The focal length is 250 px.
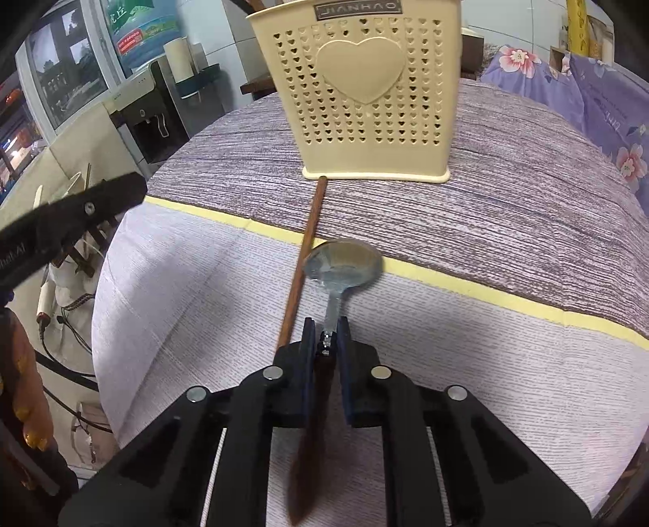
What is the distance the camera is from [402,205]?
0.179 meters

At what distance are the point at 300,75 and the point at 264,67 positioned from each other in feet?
3.214

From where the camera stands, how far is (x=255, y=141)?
30.2cm

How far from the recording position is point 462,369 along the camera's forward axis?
0.104m

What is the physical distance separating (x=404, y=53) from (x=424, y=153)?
0.082 m

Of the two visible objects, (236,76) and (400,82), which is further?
(236,76)

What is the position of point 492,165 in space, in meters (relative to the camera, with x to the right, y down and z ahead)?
(0.164, -0.094, 0.192)

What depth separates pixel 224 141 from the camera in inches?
13.17

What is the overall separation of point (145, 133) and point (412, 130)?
1.072 metres

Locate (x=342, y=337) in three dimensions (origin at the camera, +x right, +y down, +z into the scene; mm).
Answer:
(7, 32, 103)

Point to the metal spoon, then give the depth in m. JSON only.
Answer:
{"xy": [343, 266], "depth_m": 0.149}

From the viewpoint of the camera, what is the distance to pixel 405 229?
16.5 centimetres

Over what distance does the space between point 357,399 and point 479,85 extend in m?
0.601

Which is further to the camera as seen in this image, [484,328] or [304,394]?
[484,328]

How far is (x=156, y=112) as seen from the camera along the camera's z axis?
63.0 cm

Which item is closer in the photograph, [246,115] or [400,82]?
[400,82]

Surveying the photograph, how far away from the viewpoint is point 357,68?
0.414ft

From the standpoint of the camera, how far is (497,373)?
0.096 metres
